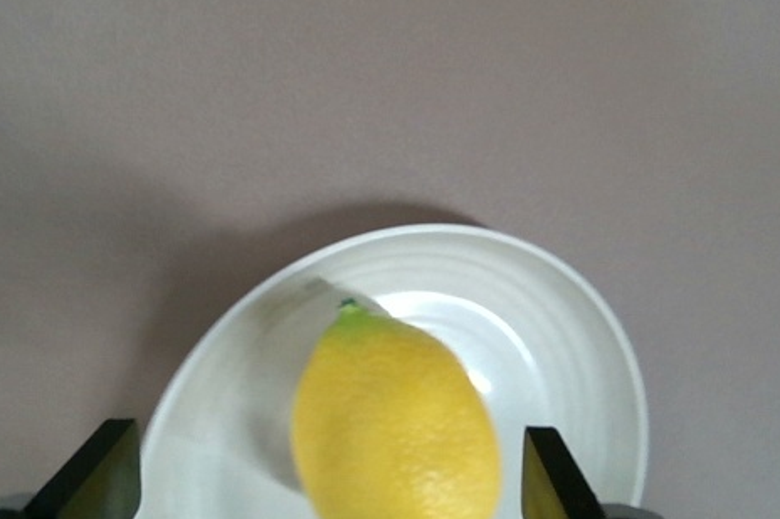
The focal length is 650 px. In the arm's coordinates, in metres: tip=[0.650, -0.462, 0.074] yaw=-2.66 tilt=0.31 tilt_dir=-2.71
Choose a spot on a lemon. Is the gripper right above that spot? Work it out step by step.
Lemon: pixel (392, 434)
Spot straight below the gripper: (310, 415)
Gap right in the picture: about 0.018 m
Gap up in the picture: about 0.001 m
Picture right, in the arm's axes = (cos(yaw), sin(yaw)) = (cos(-2.66), sin(-2.66)) = (-0.886, -0.463)
Picture up, in the arm's axes = (-sin(yaw), cos(yaw)) = (0.463, -0.886)
Move = gap right * picture right + gap up * picture up = 0.018 * (-0.886, -0.463) + 0.001 * (0.463, -0.886) = (-0.015, -0.009) m
Target = tip + move = (0.650, -0.462) + (-0.015, -0.009) = (0.635, -0.471) m
Length of the move = sqrt((-0.015)^2 + (-0.009)^2) = 0.017 m
Lined up (within 0.02 m)? 0.017 < 0.02, so yes
